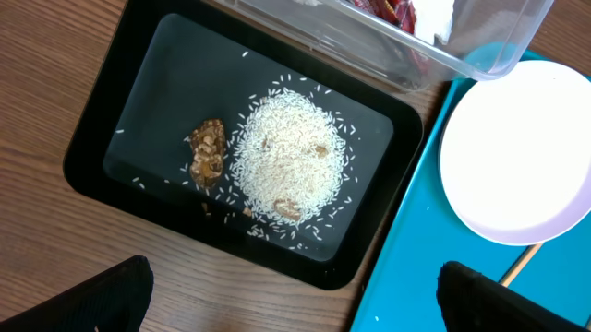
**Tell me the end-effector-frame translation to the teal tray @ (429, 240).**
right by 14.4cm, down by 14.1cm, forward by 18.4cm

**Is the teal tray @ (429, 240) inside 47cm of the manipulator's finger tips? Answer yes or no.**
yes

